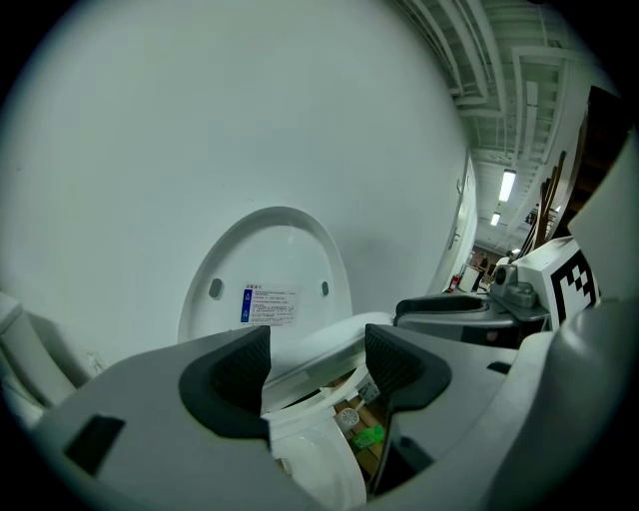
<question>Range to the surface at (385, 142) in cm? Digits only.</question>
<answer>47.1</answer>
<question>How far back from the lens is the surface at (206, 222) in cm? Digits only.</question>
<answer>27.7</answer>
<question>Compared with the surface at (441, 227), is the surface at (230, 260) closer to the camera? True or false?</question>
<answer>true</answer>
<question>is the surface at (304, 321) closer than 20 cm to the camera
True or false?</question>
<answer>false</answer>
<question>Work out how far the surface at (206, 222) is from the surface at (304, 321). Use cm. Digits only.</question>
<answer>34.7</answer>
